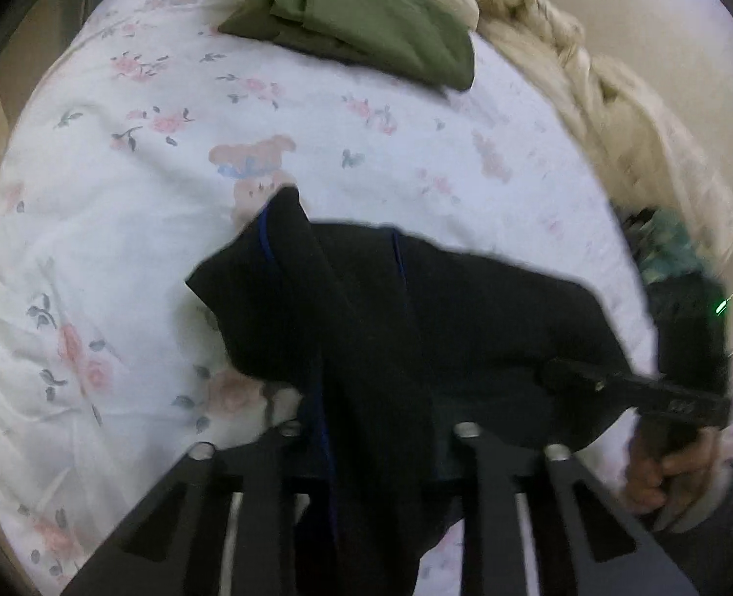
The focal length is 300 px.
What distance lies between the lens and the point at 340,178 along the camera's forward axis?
0.184 meters

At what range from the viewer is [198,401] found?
0.355 ft

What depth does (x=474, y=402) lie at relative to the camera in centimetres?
14.5

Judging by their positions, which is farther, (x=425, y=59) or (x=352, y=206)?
(x=425, y=59)

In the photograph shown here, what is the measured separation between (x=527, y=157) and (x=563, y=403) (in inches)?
12.86

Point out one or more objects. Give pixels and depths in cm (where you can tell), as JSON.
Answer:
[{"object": "cream duvet", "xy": [620, 114]}, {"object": "flowered white bedsheet", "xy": [131, 202], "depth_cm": 11.5}]

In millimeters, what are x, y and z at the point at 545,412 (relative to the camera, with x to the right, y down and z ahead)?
(110, 70, 152)

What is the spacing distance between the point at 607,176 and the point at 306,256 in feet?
2.374

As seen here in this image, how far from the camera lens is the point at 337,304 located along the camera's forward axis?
10.4cm

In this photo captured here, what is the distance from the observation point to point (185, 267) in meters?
0.122

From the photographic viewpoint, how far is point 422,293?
0.496 feet

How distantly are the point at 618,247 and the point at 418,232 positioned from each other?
19.01 inches

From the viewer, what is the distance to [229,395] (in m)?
0.115

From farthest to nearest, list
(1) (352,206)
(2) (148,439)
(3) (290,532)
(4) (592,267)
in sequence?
(4) (592,267) → (1) (352,206) → (2) (148,439) → (3) (290,532)

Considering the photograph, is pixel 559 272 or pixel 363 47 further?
pixel 559 272

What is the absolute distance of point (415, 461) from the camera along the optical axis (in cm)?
8.0

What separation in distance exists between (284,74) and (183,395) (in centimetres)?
24.7

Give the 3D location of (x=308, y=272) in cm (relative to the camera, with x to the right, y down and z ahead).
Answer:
(-2.0, -0.9, 10.5)
